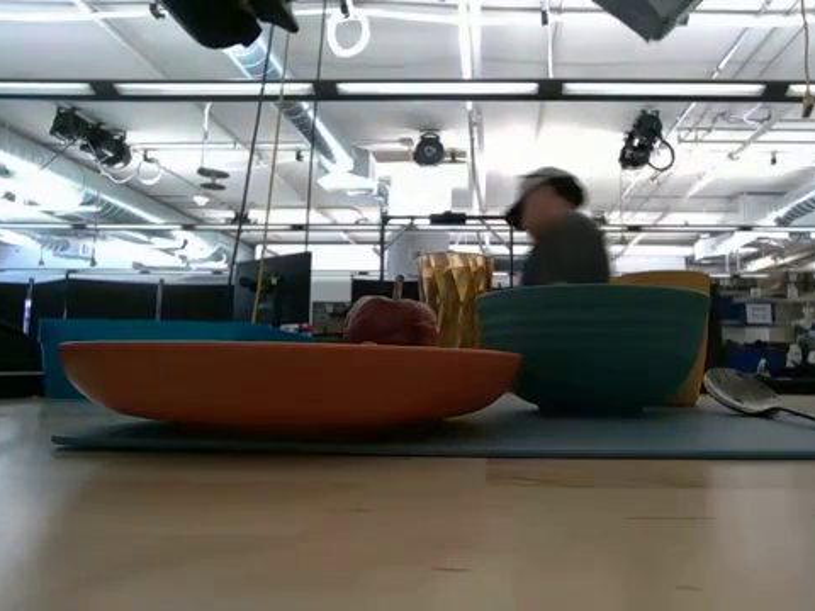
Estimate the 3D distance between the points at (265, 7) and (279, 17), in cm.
1.0
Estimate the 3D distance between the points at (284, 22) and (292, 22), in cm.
0.6
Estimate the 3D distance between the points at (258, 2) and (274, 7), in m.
0.012
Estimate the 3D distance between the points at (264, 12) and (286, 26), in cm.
1.6
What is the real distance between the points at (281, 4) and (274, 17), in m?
0.020
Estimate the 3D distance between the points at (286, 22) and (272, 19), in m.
0.012
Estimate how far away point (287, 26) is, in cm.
39.9
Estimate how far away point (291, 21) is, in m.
0.397
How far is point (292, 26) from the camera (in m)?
0.401
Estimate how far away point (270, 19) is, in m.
0.399
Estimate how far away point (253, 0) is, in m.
0.380
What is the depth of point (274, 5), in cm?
37.6
